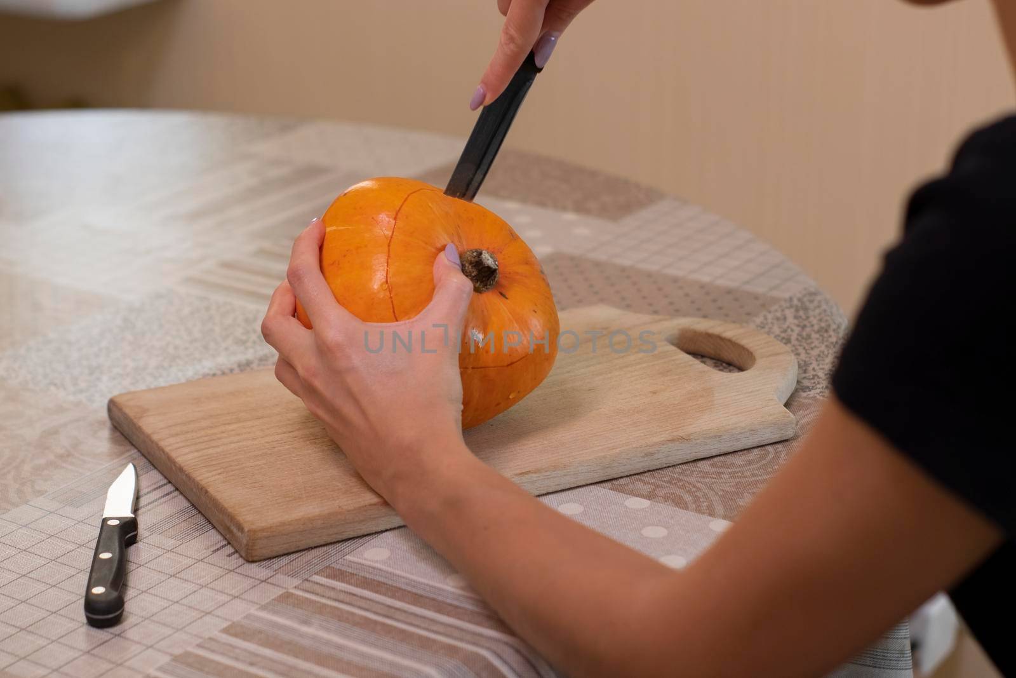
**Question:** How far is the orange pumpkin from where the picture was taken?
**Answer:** 97.7 cm.

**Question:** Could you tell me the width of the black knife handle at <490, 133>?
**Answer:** 2.2 cm.

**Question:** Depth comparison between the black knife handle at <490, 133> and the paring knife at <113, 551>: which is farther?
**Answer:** The black knife handle.

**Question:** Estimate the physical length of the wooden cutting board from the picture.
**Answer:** 39.7 cm.

